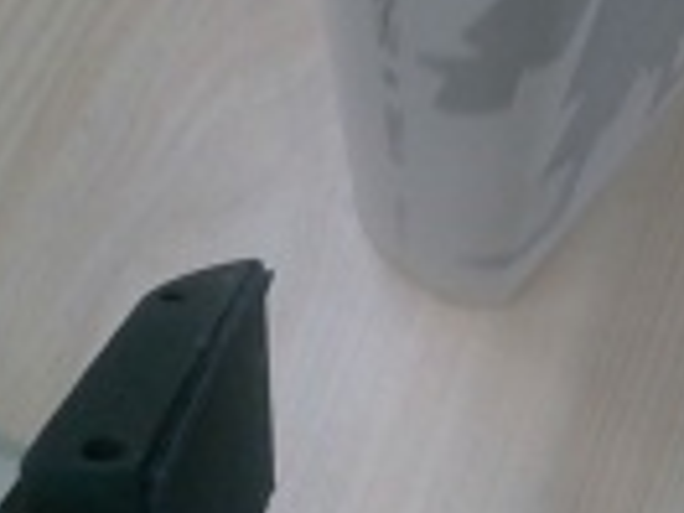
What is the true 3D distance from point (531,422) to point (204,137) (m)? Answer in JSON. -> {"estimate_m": 0.089}
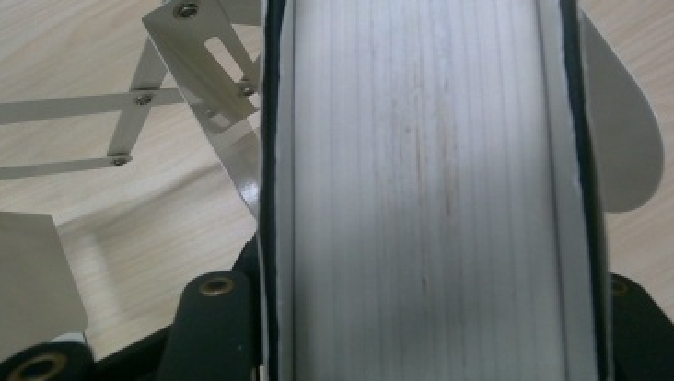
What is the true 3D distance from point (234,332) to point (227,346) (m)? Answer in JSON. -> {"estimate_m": 0.003}
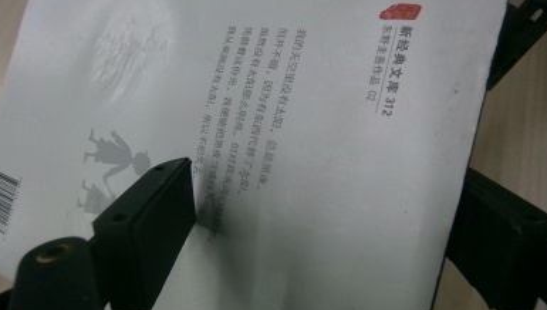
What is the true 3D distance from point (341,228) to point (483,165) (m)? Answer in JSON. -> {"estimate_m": 0.094}
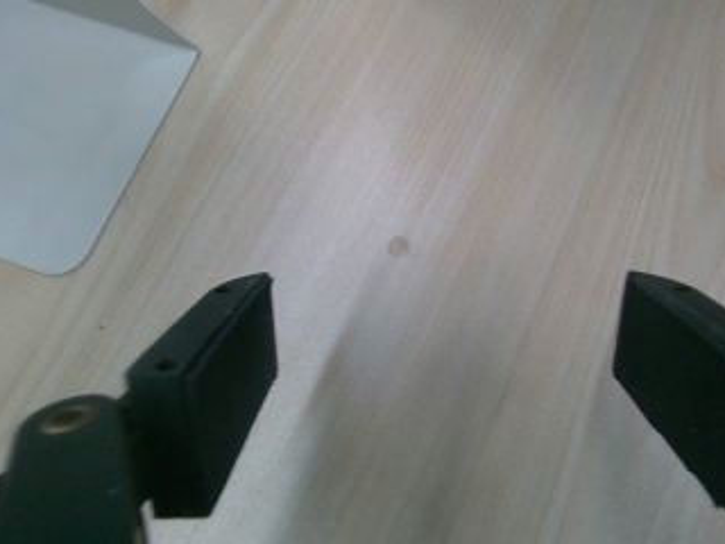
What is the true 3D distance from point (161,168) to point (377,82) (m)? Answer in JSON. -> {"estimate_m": 0.074}
